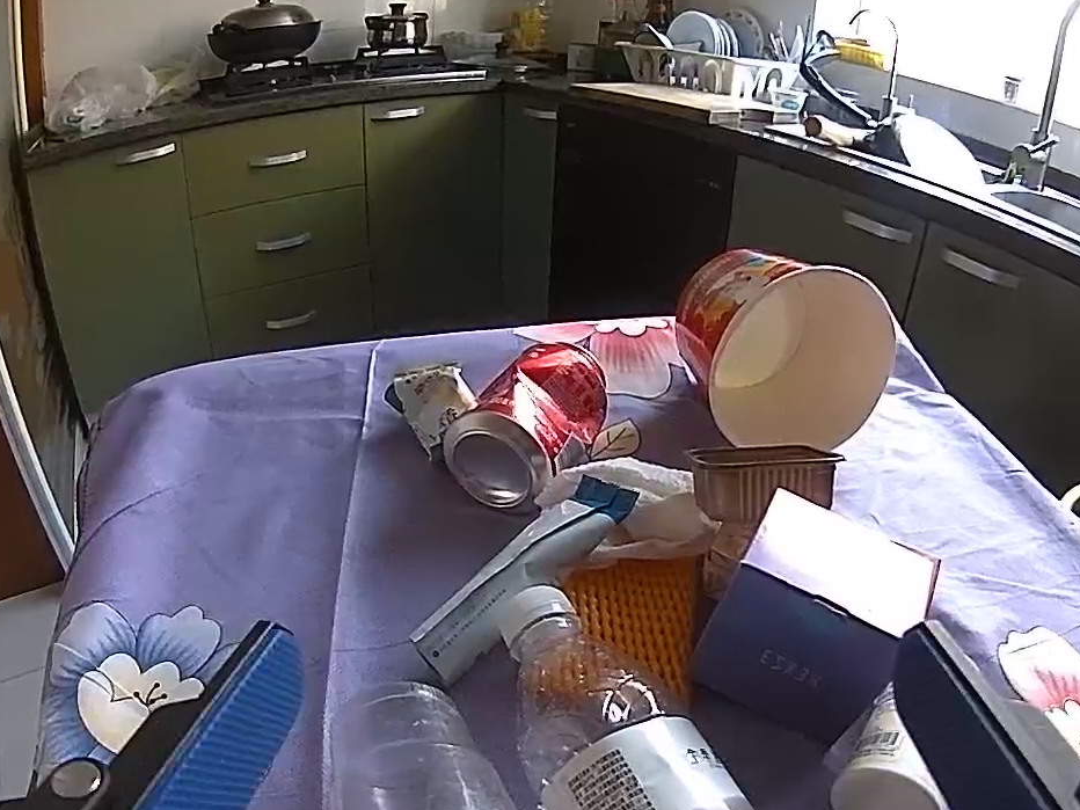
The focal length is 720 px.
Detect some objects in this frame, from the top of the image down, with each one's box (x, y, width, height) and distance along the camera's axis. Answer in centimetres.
- instant noodle bucket: [676, 249, 222, 202]; 44.1 cm
- red soda can: [443, 343, 164, 166]; 39.3 cm
- brown plastic tray: [688, 446, 154, 152]; 33.9 cm
- crumpled snack wrapper: [537, 458, 179, 109]; 34.2 cm
- toothpaste tube: [410, 476, 228, 211]; 32.3 cm
- dark blue box: [688, 490, 251, 255]; 25.7 cm
- orange sponge cloth: [562, 559, 137, 144]; 32.6 cm

